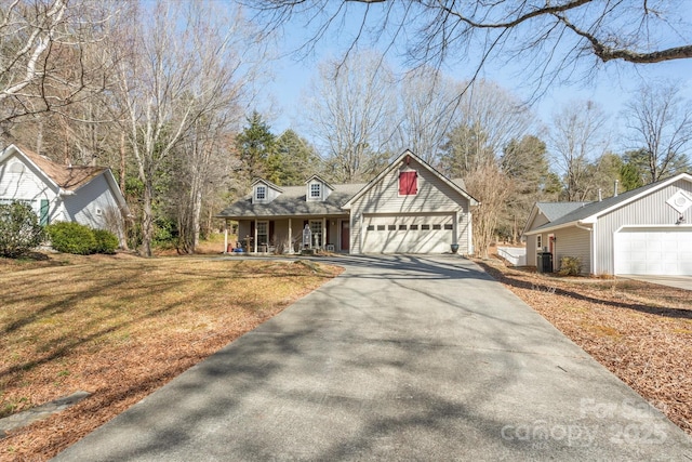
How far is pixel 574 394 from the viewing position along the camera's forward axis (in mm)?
3082

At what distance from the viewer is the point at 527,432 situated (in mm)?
2479

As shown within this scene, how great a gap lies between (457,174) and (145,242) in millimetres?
27394

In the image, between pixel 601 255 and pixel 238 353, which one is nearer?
pixel 238 353

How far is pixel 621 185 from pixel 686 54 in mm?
37323

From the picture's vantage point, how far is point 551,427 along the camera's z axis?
100 inches

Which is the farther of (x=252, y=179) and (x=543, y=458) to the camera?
(x=252, y=179)

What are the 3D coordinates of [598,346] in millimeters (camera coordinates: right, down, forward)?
(3198, 1466, 4391)

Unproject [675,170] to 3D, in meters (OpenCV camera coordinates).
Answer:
(28.60, -5.26, 30.11)

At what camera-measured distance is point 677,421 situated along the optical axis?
265 cm

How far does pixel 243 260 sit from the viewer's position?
42.8ft

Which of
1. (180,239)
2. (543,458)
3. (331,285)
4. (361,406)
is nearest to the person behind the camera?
(543,458)

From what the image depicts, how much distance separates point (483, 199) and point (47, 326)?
69.0ft

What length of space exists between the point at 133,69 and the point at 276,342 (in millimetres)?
17064

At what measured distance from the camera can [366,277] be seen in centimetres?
980

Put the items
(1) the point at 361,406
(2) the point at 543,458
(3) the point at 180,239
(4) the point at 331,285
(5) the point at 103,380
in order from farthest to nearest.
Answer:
(3) the point at 180,239 > (4) the point at 331,285 > (5) the point at 103,380 > (1) the point at 361,406 > (2) the point at 543,458

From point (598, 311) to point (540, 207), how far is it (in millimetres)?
17537

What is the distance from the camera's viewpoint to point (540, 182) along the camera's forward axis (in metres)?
37.2

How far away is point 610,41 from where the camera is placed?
699 cm

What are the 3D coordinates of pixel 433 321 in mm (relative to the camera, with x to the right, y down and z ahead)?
(1364, 1423, 5430)

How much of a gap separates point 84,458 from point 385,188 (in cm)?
1808

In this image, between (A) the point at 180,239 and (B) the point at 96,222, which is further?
(A) the point at 180,239

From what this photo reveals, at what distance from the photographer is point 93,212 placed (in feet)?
61.5
